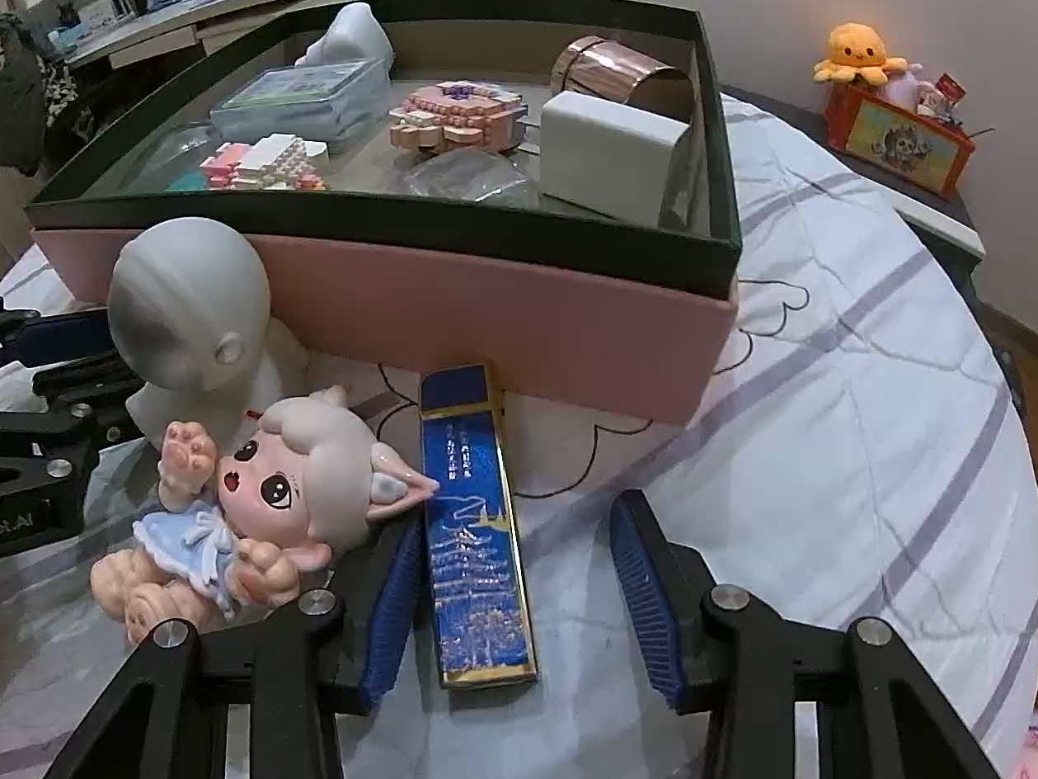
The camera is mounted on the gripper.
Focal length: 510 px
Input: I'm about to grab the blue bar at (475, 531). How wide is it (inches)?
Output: 0.8 inches
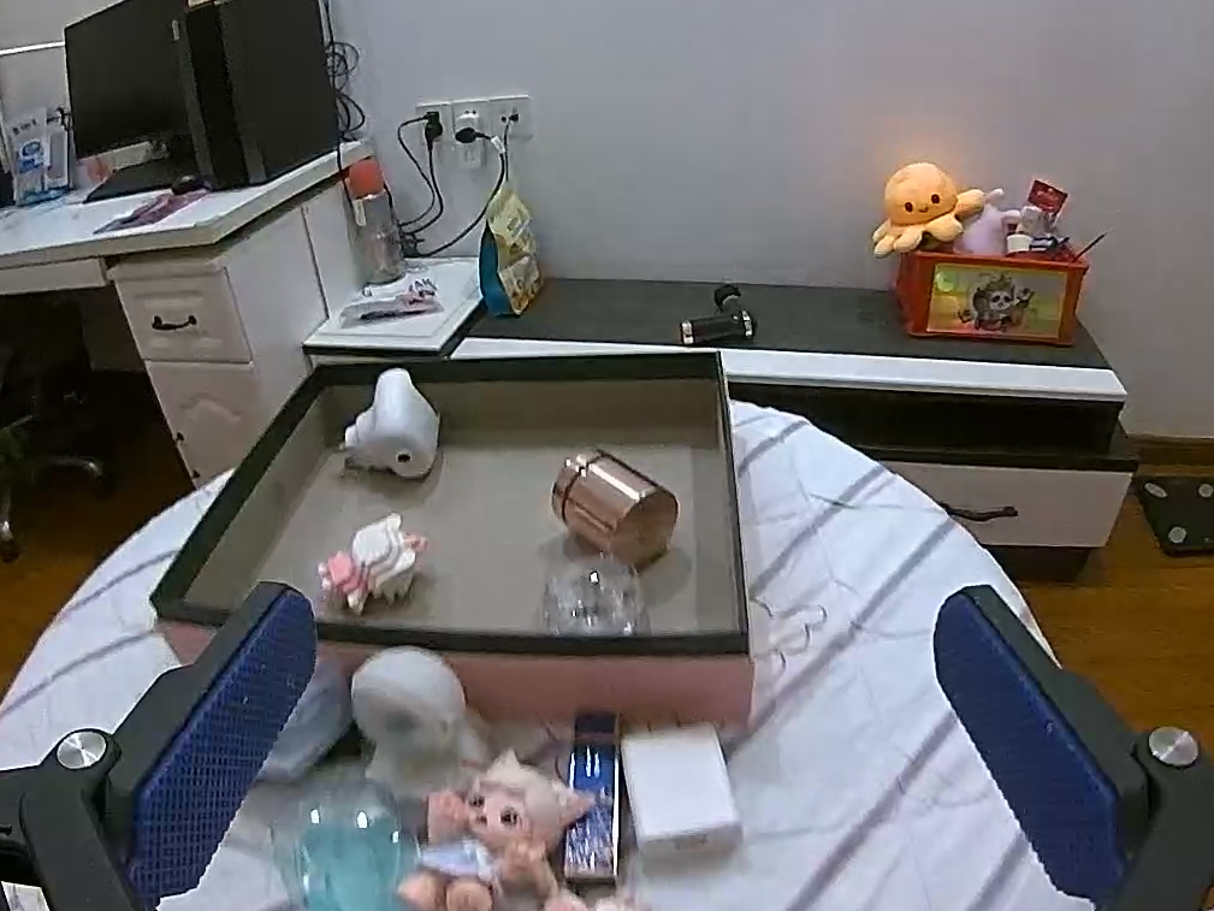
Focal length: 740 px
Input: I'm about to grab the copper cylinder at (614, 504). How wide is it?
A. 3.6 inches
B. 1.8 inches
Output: B. 1.8 inches
